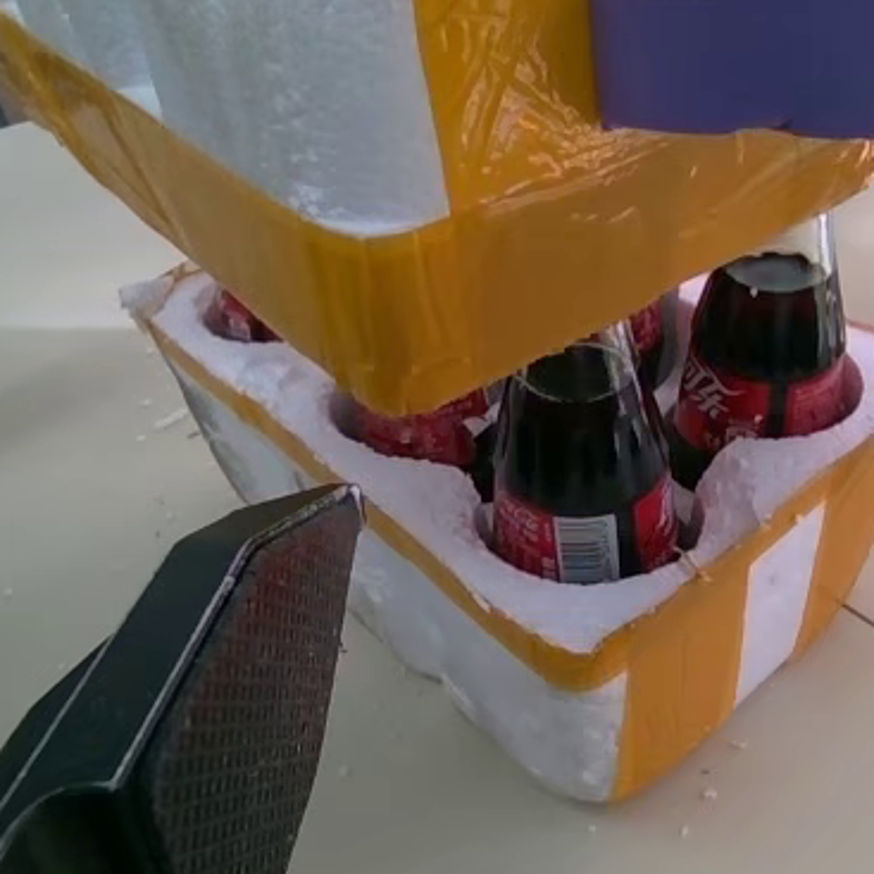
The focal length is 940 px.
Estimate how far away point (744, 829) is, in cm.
30.4
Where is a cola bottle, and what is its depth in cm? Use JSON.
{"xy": [582, 460], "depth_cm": 24.1}
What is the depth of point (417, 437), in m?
0.299
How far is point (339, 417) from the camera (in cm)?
31.6
